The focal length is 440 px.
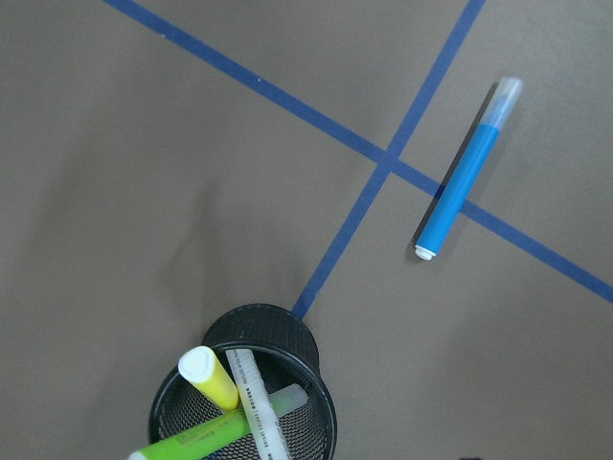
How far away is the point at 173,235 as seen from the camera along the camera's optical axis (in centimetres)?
30.2

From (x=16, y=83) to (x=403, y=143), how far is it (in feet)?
0.859

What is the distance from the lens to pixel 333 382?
1.022 feet

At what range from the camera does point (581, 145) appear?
30.7 centimetres

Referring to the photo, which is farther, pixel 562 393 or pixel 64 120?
pixel 562 393

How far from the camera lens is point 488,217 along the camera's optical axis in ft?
1.012

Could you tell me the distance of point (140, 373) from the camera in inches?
12.09

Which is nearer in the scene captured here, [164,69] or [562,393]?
[164,69]

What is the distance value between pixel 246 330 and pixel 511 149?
0.216m

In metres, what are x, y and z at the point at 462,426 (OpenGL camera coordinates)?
(0.111, -0.139, -0.316)

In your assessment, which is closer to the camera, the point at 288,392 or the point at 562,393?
the point at 288,392

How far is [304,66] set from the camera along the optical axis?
299mm

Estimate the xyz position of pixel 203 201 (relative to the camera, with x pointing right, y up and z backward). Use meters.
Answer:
(-0.070, 0.020, -0.302)

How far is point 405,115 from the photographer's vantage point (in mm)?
302

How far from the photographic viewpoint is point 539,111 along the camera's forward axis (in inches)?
12.02

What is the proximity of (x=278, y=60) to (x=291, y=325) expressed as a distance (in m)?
0.175

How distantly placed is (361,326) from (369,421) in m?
0.068

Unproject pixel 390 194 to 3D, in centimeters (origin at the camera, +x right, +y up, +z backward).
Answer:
(5.7, 2.6, -30.5)

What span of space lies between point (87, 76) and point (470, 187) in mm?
266

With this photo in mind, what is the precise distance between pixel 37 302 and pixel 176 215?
11.2cm

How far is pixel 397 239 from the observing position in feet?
1.008
